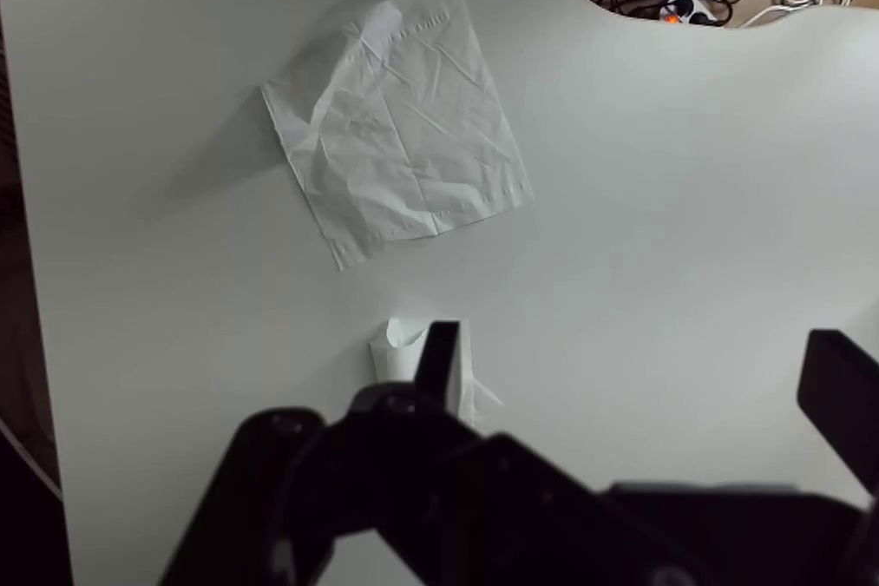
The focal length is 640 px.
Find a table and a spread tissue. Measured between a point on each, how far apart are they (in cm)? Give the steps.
Table: pixel (633, 334), depth ≈ 67.8 cm
Spread tissue: pixel (398, 125), depth ≈ 59.7 cm
Difference in the image plane ≈ 31.1 cm
Depth difference = 67.8 - 59.7 = 8.1 cm
Total distance = √(difference in the image plane² + depth difference²) = √(31.1² + 8.1²) = 32.1 cm
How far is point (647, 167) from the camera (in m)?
0.63
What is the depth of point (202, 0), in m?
0.56
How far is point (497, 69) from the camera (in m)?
0.59
